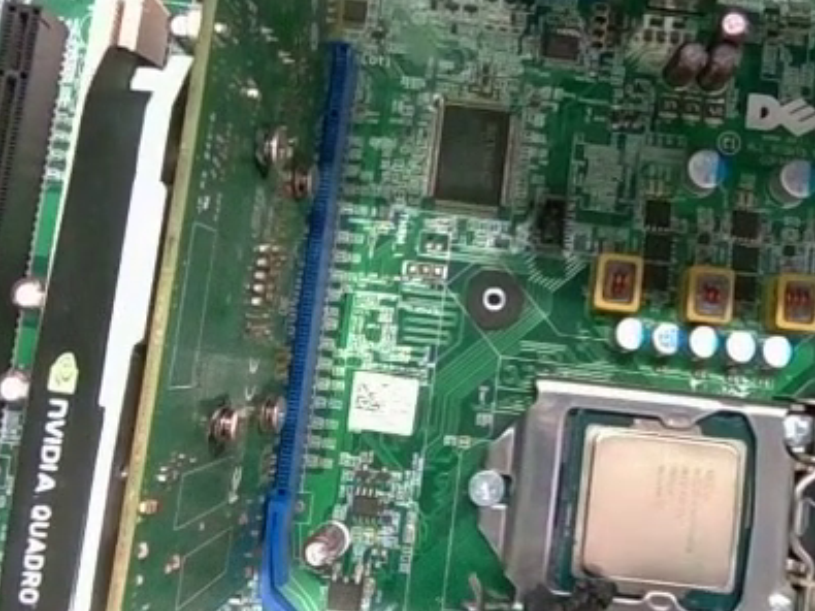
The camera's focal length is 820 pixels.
If the gripper were directly over the black graphics card at 58,469 but should be over the cpu at 665,500, which way should it shift to correct the error, left or right?
Answer:
right
Slicing the image top to bottom at a point between the black graphics card at 58,469 and the cpu at 665,500, would the cpu at 665,500 be in the right or left half?
Answer:
right
If a cord tied at the lens exactly reached the cpu at 665,500, would it be too short for the black graphics card at 58,469?
Answer:
no
Which direction should the black graphics card at 58,469 be pushed, toward the camera or away from the camera, so it ends up the same distance from the lens as the cpu at 665,500?
Answer:
away from the camera
